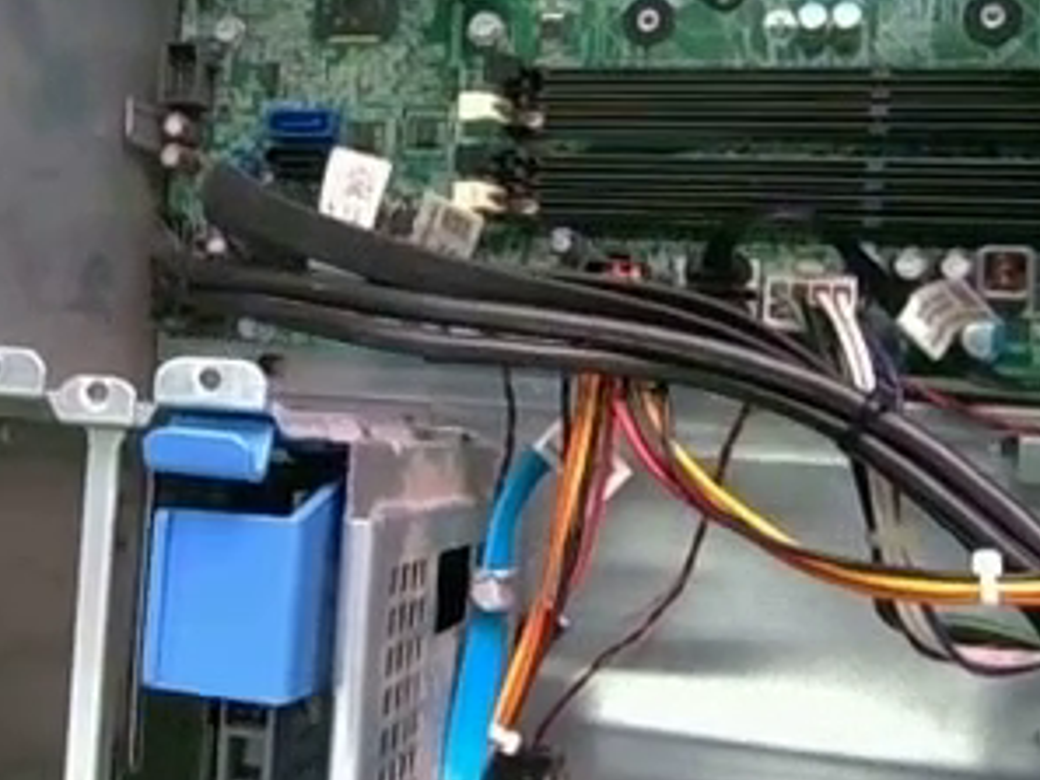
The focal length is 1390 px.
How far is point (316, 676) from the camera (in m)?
0.20
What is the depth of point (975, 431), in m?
0.31
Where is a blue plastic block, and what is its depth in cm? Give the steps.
Position in the image: (239, 613)
Endpoints: (232, 702), (245, 514)
Size in the image = √((245 - 232)² + (702 - 514)²) = 188 px
Actual size ≈ 2.7 cm
Distance from the camera = focal length · actual size / size in the image = 1390 · 2.7 / 188 = 20.0 cm
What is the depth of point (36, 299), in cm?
30.9
